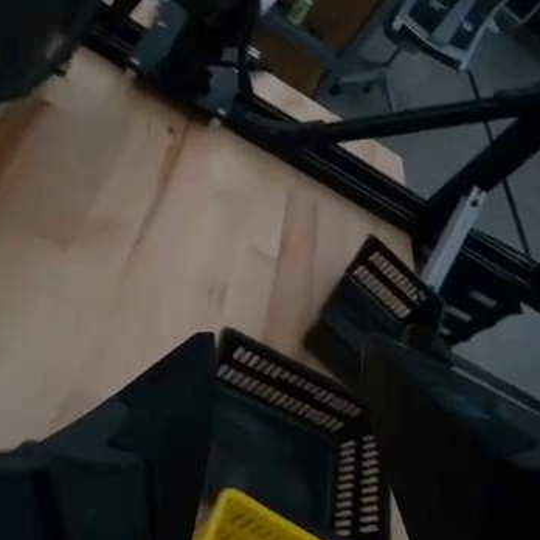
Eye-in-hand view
what's the in-plane offset to the yellow basket at 242,523 from the tool tip's line
A rough figure will do.

Left by 1 inch, down by 8 inches

How far does the TCP still need to travel forward to reach the level of the yellow basket at 242,523? A rough figure will do.

Approximately 5 inches

